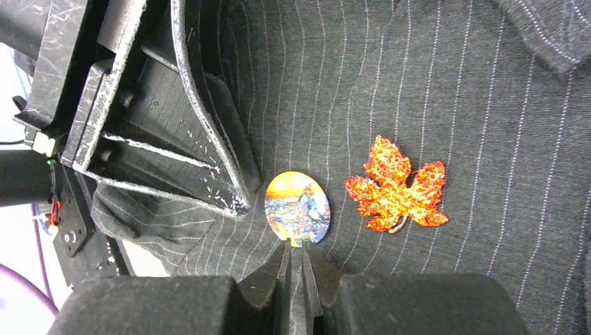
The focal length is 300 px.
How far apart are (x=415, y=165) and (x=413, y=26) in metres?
0.062

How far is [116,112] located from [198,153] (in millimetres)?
38

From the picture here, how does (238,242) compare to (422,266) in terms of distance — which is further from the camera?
(238,242)

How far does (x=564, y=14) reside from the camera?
94 millimetres

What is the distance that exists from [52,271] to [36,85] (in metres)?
0.409

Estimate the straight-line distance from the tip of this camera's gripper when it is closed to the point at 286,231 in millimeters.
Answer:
31

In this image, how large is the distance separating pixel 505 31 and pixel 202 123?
0.407ft

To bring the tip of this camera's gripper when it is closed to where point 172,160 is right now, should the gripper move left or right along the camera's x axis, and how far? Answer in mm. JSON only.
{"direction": "left", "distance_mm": 60}

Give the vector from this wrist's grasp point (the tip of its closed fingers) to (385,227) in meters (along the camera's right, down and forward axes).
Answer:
(0.043, -0.009, -0.001)

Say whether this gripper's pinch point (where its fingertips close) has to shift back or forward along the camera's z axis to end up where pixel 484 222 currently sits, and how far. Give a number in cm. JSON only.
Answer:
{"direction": "back", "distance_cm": 2.2}

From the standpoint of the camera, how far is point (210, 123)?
131mm

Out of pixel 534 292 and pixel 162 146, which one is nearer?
pixel 534 292

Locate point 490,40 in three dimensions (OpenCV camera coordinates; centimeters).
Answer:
(7.3, -5.0, 11.5)

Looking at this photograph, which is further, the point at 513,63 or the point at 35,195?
the point at 35,195

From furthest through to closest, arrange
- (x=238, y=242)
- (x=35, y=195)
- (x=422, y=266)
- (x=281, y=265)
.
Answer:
(x=35, y=195), (x=238, y=242), (x=422, y=266), (x=281, y=265)

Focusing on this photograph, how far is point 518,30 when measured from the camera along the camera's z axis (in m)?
0.100

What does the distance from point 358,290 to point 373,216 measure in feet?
0.406

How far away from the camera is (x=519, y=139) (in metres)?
0.113

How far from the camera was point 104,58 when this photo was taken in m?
0.119

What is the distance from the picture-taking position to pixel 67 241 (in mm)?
354

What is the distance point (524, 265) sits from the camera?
0.381 feet

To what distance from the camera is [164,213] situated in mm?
236

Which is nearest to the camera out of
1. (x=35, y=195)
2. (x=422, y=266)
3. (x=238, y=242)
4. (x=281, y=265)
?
(x=281, y=265)

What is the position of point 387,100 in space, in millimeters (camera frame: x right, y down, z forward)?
(40, -33, 140)

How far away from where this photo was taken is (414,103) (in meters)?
0.134

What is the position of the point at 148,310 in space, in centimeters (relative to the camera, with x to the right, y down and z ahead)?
(-1.6, 1.4, 3.1)
